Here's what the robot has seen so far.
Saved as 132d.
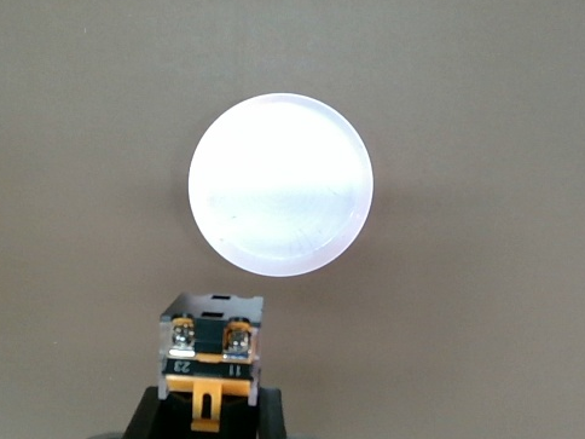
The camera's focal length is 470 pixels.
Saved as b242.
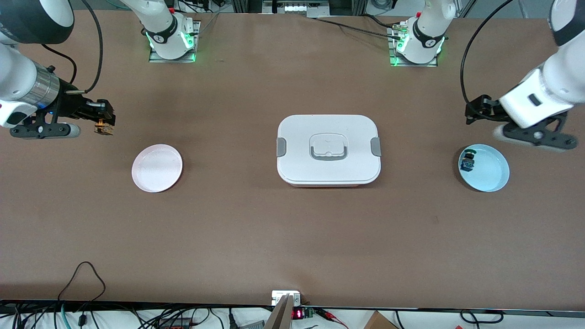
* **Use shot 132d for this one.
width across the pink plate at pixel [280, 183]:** 184 millimetres.
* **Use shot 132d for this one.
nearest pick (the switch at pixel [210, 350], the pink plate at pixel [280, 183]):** The switch.
